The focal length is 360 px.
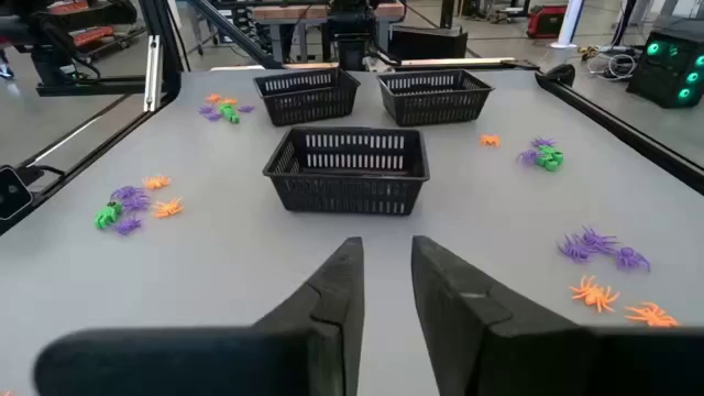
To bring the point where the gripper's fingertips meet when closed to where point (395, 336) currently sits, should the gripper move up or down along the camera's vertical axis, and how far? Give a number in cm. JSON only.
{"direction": "down", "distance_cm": 7.9}

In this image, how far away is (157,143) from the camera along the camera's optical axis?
514 millimetres

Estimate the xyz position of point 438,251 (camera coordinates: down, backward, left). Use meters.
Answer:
(0.014, -0.092, -0.023)

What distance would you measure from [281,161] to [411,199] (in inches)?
5.43

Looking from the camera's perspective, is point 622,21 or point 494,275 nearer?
point 494,275

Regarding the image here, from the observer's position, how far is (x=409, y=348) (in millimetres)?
241

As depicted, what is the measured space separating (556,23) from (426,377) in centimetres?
521.4

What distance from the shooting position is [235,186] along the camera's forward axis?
41.3 centimetres

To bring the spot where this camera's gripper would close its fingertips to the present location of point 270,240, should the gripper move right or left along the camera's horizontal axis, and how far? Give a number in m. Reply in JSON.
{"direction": "left", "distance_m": 0.086}

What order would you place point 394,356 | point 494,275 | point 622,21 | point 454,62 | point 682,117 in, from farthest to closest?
1. point 622,21
2. point 682,117
3. point 454,62
4. point 494,275
5. point 394,356

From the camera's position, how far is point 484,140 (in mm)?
494

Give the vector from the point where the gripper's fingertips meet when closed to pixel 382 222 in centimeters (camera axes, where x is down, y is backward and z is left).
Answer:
(0.7, -24.2, -2.1)

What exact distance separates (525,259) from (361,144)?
21.0cm

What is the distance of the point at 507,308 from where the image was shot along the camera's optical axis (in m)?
0.06

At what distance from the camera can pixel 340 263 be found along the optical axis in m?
0.08

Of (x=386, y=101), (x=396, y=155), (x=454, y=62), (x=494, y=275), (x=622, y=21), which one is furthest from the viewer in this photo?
(x=622, y=21)

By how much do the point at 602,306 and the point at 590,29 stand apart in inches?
203.08

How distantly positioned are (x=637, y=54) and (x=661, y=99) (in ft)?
2.52

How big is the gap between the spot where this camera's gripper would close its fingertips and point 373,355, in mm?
155

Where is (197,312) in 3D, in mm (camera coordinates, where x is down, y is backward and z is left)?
(88, -269, 116)

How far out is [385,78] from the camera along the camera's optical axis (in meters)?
0.59

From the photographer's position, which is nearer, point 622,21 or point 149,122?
point 149,122

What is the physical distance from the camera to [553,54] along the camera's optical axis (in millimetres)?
3571

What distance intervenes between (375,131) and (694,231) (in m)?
0.32

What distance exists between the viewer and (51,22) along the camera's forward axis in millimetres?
650

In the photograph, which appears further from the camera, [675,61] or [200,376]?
[675,61]

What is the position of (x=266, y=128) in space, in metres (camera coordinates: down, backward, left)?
(-0.106, -0.549, 0.129)
